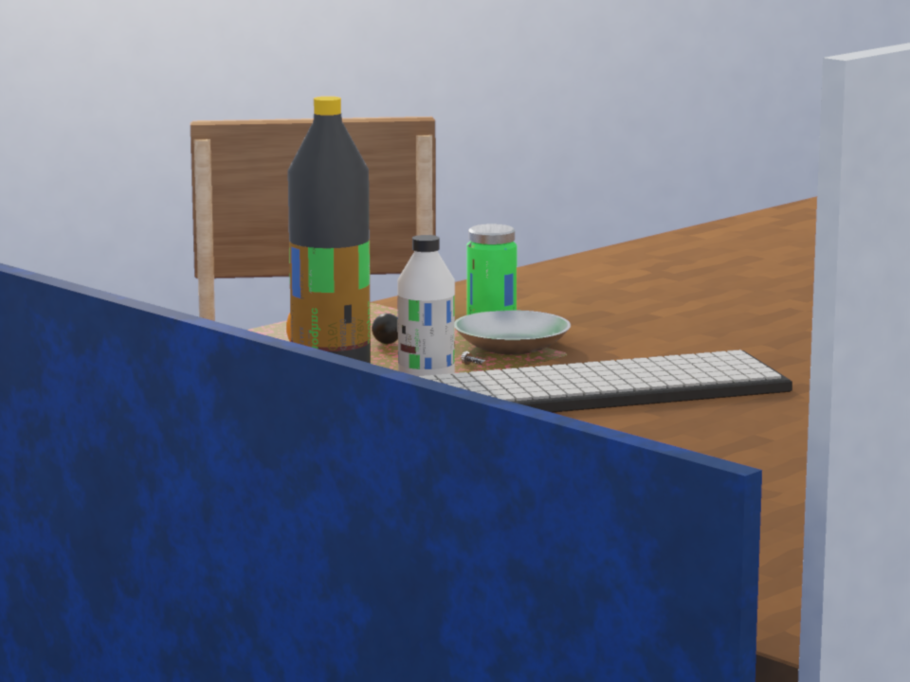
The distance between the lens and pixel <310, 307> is 2.62 m.
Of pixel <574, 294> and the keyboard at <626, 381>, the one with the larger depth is pixel <574, 294>.
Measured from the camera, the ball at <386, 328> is 2.79 m away.
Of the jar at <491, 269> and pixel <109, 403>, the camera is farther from the jar at <491, 269>.
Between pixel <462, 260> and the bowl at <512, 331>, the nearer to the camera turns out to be the bowl at <512, 331>.
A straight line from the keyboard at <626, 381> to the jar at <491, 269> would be 0.33 m long.
